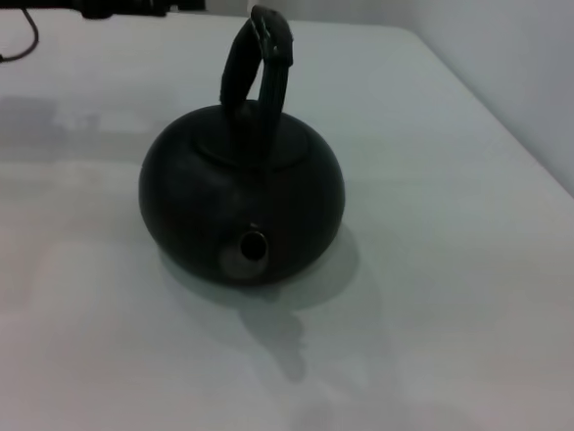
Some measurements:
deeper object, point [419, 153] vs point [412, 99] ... point [412, 99]
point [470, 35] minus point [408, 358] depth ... 10.7in
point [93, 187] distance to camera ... 16.3in
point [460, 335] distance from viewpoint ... 13.7in
